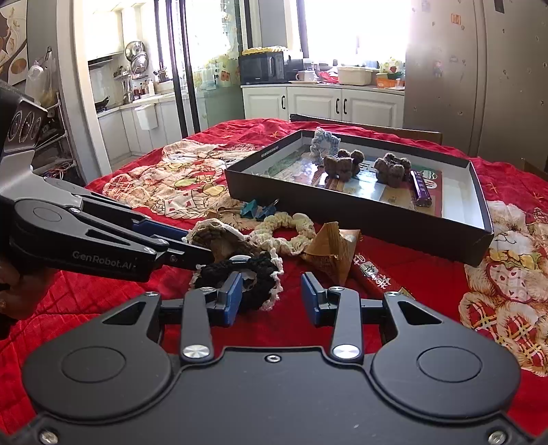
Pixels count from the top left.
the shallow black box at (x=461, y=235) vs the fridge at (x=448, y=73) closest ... shallow black box
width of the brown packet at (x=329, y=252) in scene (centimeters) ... 3.6
